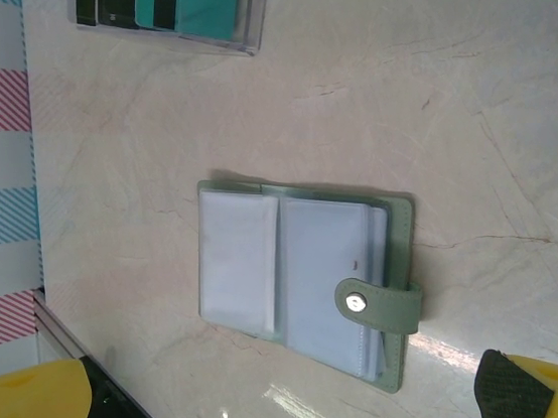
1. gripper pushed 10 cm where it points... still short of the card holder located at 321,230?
yes
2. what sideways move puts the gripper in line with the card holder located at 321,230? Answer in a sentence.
Centering the tool tip on the card holder located at 321,230 calls for a sideways translation of 2.1 cm to the right.
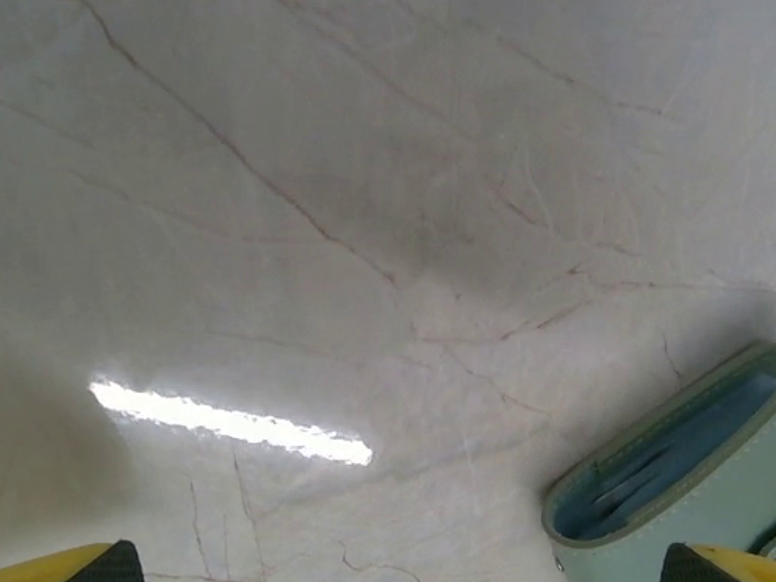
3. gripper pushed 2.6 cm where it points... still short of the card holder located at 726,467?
yes
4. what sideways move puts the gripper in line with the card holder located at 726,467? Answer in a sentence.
Centering the tool tip on the card holder located at 726,467 calls for a sideways translation of 7.3 cm to the right.
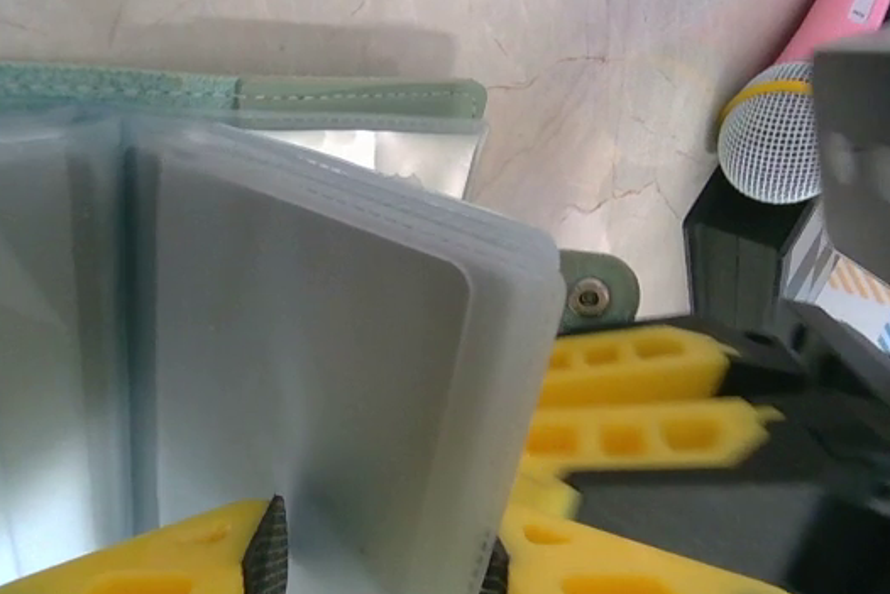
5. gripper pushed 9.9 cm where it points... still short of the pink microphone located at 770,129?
yes
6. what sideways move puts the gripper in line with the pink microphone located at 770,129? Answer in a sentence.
Centering the tool tip on the pink microphone located at 770,129 calls for a sideways translation of 15.4 cm to the right.
